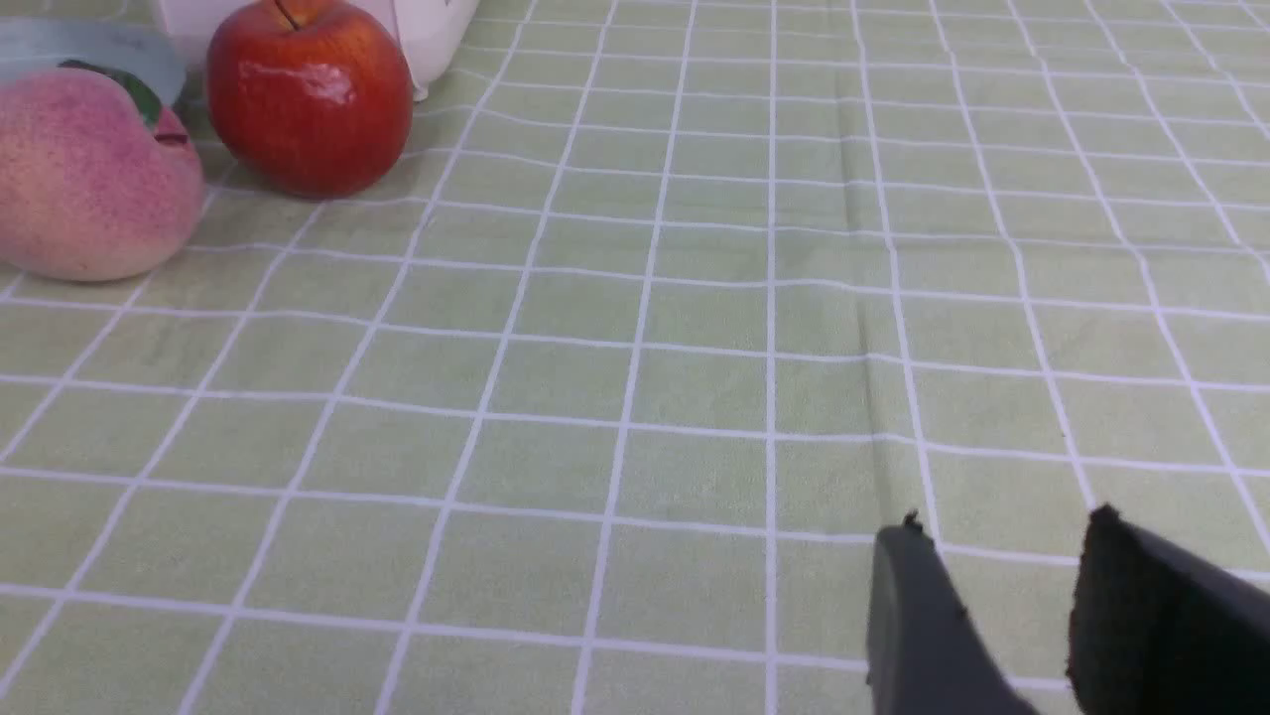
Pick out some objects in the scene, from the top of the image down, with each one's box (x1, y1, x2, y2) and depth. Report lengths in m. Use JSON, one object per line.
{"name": "red apple", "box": [205, 0, 413, 199], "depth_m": 0.342}
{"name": "light blue plate", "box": [0, 18, 187, 106], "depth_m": 0.467}
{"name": "pink peach", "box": [0, 69, 204, 281], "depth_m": 0.306}

